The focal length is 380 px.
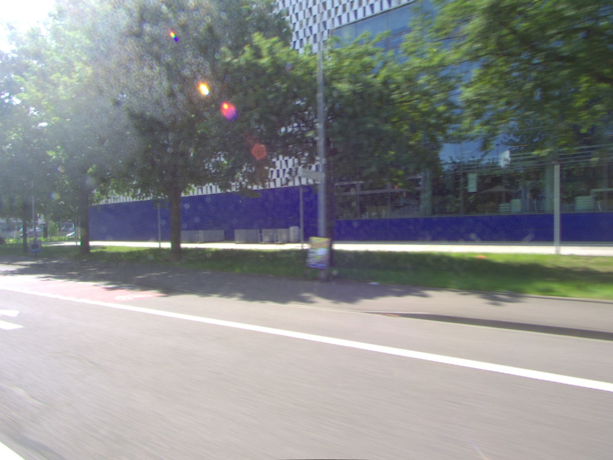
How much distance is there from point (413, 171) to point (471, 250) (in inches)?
432

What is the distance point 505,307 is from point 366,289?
11.4 ft

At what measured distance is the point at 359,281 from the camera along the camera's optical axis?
415 inches

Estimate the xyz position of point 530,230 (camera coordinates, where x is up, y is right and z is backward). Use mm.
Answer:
(-25, 14177, -23185)

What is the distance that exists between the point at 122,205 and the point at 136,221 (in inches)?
149

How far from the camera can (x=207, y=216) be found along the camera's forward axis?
40482mm

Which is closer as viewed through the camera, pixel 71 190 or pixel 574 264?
pixel 574 264

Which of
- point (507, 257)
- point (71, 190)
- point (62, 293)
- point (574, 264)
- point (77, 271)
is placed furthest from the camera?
point (71, 190)

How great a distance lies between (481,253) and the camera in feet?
58.9

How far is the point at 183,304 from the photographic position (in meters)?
8.67

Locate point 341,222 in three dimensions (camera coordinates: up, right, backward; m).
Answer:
(0.63, 2.95, -31.05)

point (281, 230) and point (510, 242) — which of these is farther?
point (281, 230)

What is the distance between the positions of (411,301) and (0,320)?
8.02m

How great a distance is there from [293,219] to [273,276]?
70.8 ft

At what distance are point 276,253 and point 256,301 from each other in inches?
514

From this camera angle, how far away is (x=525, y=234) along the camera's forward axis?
2336 cm

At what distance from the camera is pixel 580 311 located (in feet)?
21.2

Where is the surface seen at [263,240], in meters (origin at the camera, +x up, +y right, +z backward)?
(-0.98, -4.11, -36.04)

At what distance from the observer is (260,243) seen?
31.9 m

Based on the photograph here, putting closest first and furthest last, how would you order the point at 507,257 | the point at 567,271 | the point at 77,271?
the point at 567,271 < the point at 507,257 < the point at 77,271

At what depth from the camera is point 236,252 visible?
978 inches

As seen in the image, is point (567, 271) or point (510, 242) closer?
point (567, 271)

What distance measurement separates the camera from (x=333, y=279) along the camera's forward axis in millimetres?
11149
